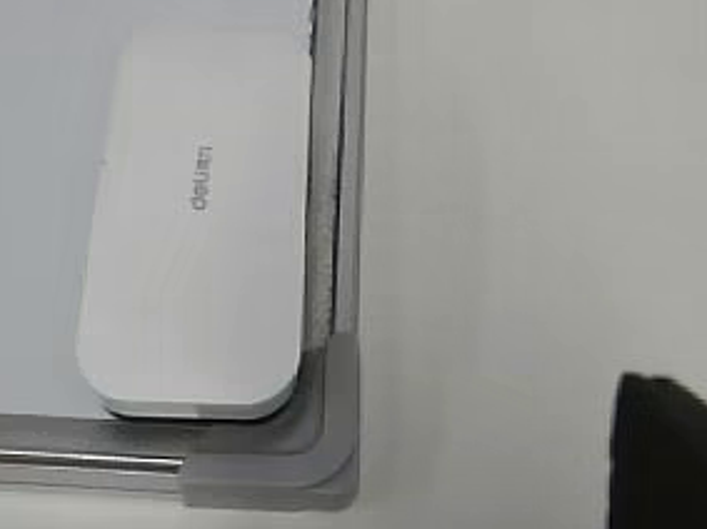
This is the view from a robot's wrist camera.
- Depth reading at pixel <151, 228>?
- 349 mm.
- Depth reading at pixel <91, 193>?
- 386 mm.
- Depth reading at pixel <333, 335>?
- 357 mm.
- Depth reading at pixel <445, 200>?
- 397 mm.
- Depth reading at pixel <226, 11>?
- 428 mm.
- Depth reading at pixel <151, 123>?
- 371 mm.
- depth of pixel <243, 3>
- 430 mm.
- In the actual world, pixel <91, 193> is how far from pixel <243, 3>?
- 94 mm.
